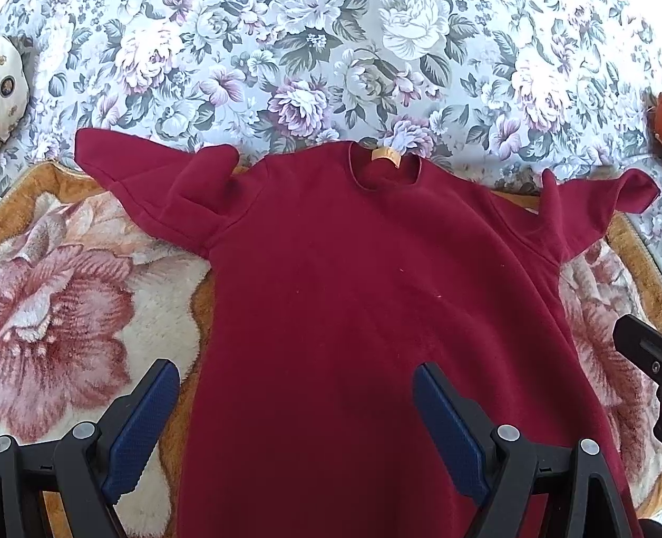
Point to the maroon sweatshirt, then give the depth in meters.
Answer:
(353, 307), 0.241 meters

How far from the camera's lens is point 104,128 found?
1.205 ft

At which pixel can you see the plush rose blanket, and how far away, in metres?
(37, 318), 0.202 metres

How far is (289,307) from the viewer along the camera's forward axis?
0.239 m

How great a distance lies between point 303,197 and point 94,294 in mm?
236

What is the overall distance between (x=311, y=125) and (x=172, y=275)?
10.00 inches

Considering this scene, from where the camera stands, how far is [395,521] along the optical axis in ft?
0.458

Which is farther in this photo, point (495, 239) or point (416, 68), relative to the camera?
point (416, 68)

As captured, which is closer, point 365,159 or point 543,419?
point 543,419

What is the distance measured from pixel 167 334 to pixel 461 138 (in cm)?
41.4

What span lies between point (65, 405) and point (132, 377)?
0.206 ft

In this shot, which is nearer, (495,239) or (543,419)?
(543,419)

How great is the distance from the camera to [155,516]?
13.3 cm

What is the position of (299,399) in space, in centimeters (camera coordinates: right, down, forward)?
(-1.8, 8.1, 19.1)

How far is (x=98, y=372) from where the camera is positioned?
0.613 feet

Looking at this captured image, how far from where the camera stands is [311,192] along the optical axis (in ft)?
1.179

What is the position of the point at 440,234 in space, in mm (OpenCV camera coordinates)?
(106, -33, 302)

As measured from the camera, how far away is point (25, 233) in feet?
0.999

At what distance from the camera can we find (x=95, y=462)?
52mm
